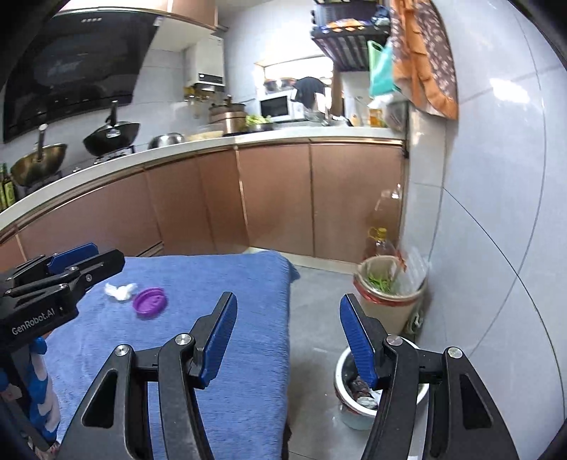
The depth of the white bin seen at (x=346, y=368) is 47.4 cm.
The beige bin seen at (x=390, y=297) sits 64.9 cm from the camera.
From the lens, the surface at (x=373, y=154) is about 89.1 cm away.
Between the surface at (x=299, y=173) and the surface at (x=418, y=261), the more distant from the lens is the surface at (x=299, y=173).
